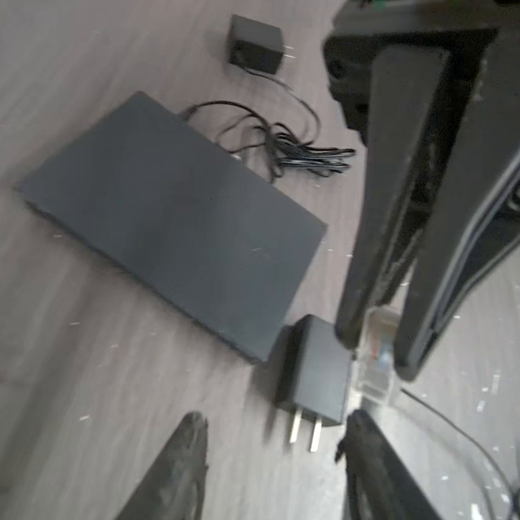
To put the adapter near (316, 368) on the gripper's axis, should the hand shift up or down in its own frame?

down

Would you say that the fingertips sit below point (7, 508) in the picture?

no

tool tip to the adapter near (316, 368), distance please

~11.2 centimeters

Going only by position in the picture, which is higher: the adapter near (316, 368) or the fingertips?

the adapter near (316, 368)

